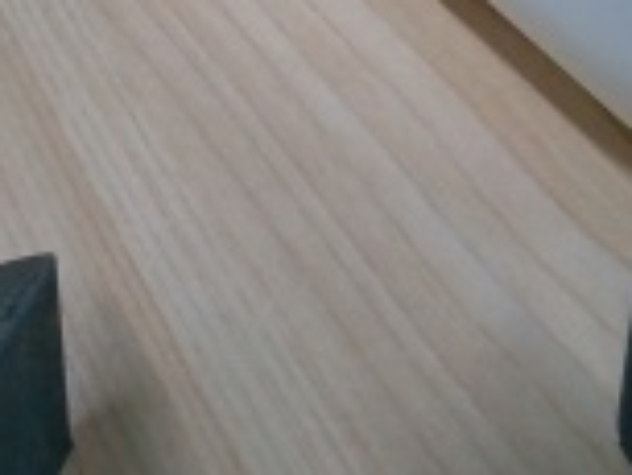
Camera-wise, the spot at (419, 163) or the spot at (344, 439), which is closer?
the spot at (344, 439)

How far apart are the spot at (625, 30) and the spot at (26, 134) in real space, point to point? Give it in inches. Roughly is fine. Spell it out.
three inches

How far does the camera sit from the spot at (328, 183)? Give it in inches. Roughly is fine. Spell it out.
five inches

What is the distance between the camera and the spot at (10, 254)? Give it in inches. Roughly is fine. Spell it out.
five inches

